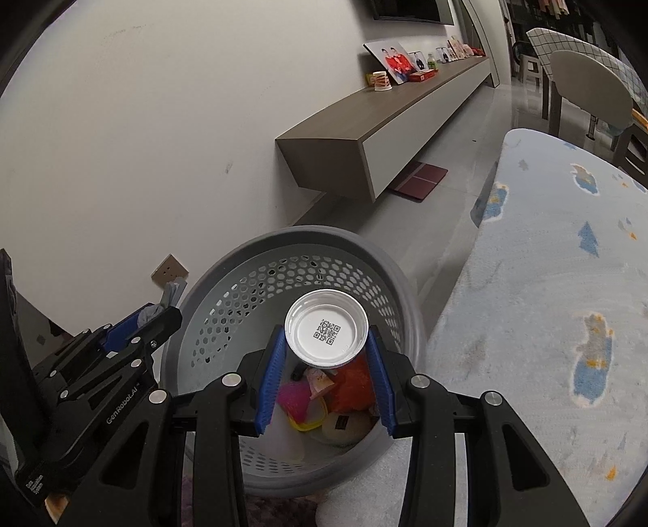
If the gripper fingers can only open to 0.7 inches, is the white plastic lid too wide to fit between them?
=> yes
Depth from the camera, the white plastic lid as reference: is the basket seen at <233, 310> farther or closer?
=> farther
